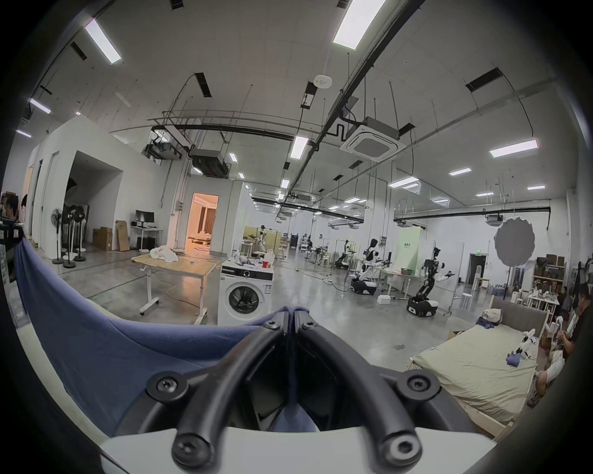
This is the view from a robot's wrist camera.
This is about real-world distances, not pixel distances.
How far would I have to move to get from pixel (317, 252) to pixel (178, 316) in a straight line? The vector from pixel (317, 252) to pixel (178, 316) has a length of 6.79 meters.
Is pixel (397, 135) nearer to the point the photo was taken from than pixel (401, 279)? yes
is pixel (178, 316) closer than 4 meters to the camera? yes
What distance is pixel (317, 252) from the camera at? From the lens, pixel (317, 252) is about 8.09 meters away.
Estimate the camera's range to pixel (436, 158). The distance from the camera to pixel (436, 158) is 5.01 meters.
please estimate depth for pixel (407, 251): Pixel (407, 251) is at a depth of 4.55 meters.
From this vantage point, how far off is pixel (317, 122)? From the lens, pixel (317, 122) is about 5.09 meters away.
